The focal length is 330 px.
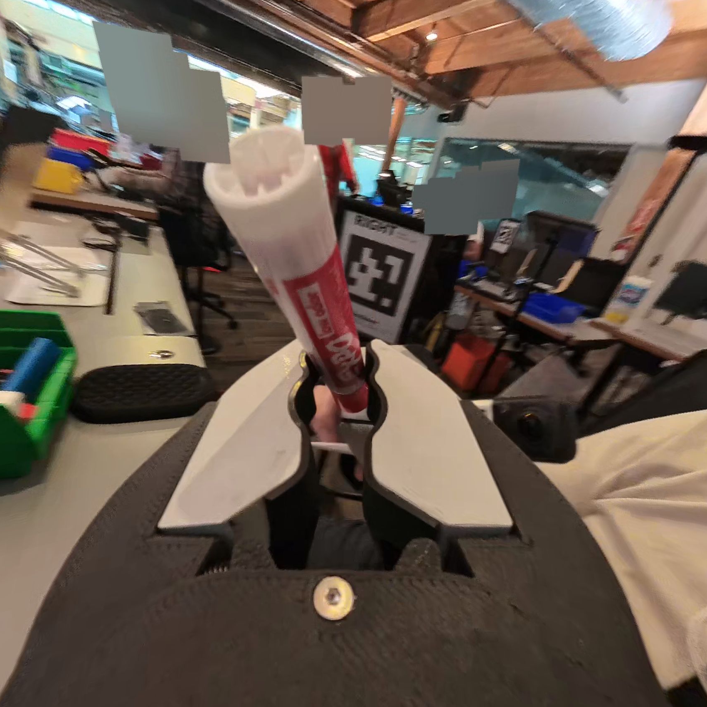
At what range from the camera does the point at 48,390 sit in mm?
383

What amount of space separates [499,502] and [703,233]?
6.051 m

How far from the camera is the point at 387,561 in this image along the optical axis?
419 millimetres

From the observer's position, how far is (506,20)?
4582 mm

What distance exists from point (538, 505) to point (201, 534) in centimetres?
6.6

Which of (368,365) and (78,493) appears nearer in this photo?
(368,365)

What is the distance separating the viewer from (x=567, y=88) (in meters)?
5.213

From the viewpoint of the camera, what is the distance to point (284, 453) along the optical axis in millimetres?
76

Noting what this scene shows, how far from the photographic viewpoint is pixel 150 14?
174.93 inches

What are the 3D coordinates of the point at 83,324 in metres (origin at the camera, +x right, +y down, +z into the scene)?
(-0.564, -0.057, 0.684)

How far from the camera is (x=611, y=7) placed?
2.607 meters

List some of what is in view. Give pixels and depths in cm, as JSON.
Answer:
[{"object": "grey table", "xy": [31, 570], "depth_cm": 26.5}, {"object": "red-and-white marker", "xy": [312, 294], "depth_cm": 7.5}]

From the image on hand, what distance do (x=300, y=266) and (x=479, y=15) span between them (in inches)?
258.48

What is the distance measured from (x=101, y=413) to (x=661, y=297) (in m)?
3.020

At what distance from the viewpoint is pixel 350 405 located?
0.466ft

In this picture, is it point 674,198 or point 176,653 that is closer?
point 176,653

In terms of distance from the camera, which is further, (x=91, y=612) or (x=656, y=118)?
(x=656, y=118)

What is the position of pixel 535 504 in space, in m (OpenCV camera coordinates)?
(0.037, 0.031, 0.068)
